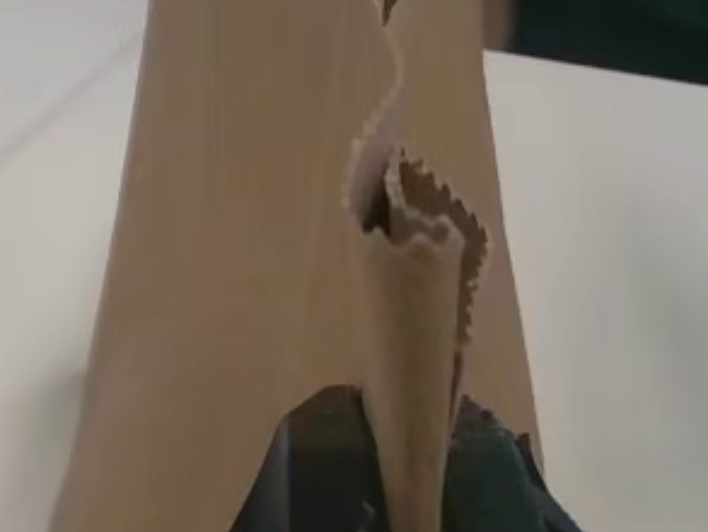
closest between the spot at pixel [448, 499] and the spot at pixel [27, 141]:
spot at pixel [448, 499]
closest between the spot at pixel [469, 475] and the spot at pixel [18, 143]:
spot at pixel [469, 475]
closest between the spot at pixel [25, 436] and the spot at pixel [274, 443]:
spot at pixel [274, 443]
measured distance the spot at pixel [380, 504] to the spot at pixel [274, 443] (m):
0.01
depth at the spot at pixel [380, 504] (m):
0.07
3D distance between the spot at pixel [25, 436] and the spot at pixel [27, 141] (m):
0.20
